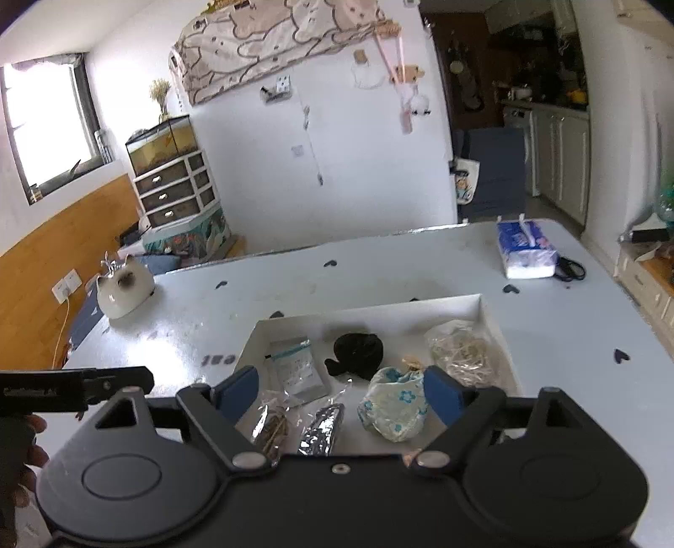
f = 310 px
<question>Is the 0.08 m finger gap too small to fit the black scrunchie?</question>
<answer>no</answer>
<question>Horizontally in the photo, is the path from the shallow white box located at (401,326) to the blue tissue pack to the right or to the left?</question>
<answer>right</answer>
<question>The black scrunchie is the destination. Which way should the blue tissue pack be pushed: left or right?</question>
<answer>left</answer>
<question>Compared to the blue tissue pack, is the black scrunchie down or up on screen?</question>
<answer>down</answer>
